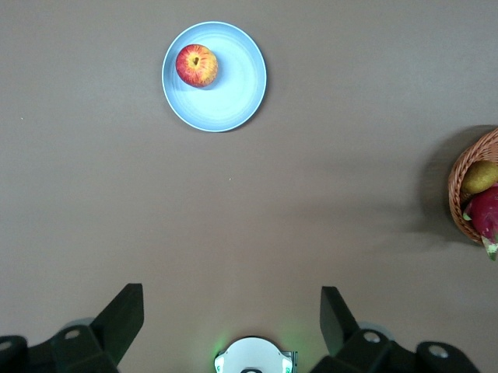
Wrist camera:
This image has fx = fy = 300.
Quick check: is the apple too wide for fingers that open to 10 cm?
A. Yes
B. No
B
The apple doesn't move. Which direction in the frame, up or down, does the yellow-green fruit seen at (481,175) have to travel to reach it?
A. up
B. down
A
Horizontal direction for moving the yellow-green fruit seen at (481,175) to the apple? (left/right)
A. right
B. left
B
